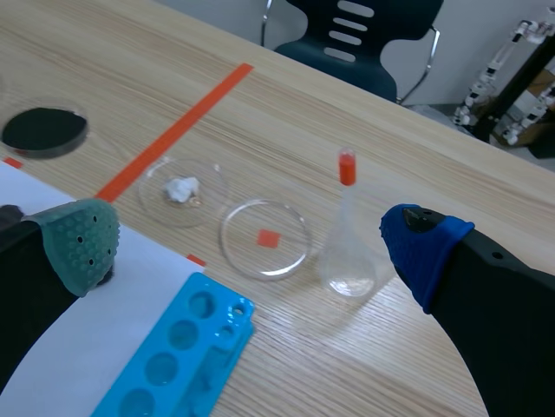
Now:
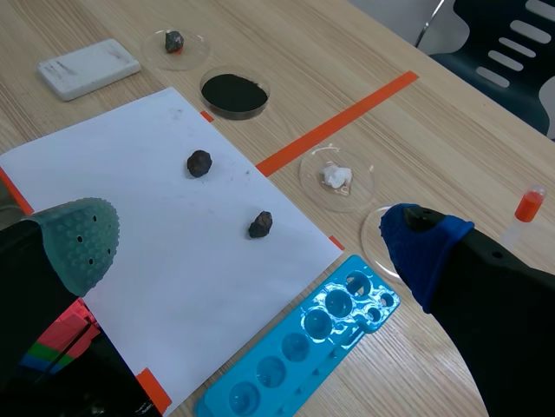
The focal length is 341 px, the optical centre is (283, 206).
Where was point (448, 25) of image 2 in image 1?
[287, 15]
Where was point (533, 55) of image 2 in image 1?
[365, 28]
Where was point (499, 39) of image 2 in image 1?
[334, 19]
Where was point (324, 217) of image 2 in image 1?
[178, 237]
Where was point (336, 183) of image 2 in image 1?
[182, 197]
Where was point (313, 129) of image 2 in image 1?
[149, 145]
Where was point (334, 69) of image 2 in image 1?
[162, 77]
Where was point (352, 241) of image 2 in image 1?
[213, 253]
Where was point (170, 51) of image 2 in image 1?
out of view
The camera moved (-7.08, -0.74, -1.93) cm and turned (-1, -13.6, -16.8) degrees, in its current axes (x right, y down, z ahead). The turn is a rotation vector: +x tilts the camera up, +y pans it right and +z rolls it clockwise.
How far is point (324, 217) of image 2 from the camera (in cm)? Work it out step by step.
In image 1: (178, 237)
Lens distortion: small
Without the rotation = (178, 237) rotated by (1, 13.6, 16.8) degrees = (258, 211)
Parallax in x = 258 - 324 = -66 px
Pixels from centre = 258 - 283 = -25 px
Depth = (focal length × move right - pixels from centre × move ahead) / parallax = (341 × (-7.08) - (-25) × (-1.93)) / (-66) = (-2414.28 - 48.25) / (-66) = -2462.53 / (-66) = 37.3 cm
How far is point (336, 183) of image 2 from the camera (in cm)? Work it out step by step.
In image 1: (182, 197)
Lens distortion: small
Without the rotation = (182, 197) rotated by (1, 13.6, 16.8) degrees = (272, 175)
Parallax in x = 272 - 336 = -64 px
Pixels from centre = 272 - 283 = -11 px
Depth = (focal length × move right - pixels from centre × move ahead) / parallax = (341 × (-7.08) - (-11) × (-1.93)) / (-64) = (-2414.28 - 21.23) / (-64) = -2435.51 / (-64) = 38.1 cm
